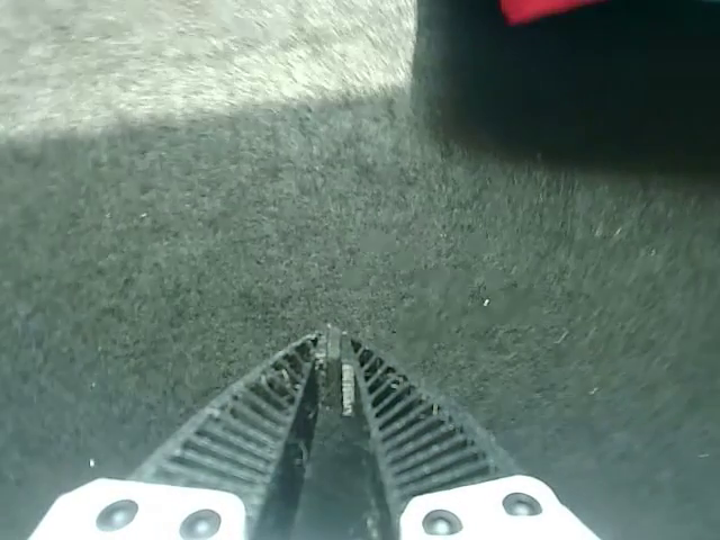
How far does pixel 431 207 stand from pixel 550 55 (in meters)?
0.06

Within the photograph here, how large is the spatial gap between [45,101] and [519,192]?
0.502ft

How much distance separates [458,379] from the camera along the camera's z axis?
14.3 centimetres

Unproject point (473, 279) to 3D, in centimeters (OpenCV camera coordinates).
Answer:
(3.0, 0.3, 14.9)

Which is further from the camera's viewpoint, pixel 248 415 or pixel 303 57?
pixel 303 57

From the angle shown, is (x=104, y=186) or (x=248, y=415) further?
(x=104, y=186)

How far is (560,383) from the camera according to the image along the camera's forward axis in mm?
142

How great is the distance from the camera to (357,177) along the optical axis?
156mm

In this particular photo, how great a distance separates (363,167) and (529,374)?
0.256ft

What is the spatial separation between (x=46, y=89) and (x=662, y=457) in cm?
21.5

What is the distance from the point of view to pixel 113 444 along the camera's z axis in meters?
0.14

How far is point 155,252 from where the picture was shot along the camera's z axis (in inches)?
6.03

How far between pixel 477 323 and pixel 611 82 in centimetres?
8.8

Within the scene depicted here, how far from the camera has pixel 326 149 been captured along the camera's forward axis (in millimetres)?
158

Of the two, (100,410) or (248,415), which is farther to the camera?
(100,410)

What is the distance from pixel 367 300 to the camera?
148 millimetres

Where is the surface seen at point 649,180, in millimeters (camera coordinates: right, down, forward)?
(84, -27, 153)

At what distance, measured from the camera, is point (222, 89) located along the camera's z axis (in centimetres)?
16.3

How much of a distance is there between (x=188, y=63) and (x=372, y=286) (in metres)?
0.10

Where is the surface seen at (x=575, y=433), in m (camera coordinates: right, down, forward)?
(0.056, 0.044, 0.139)

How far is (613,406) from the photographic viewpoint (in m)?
0.14
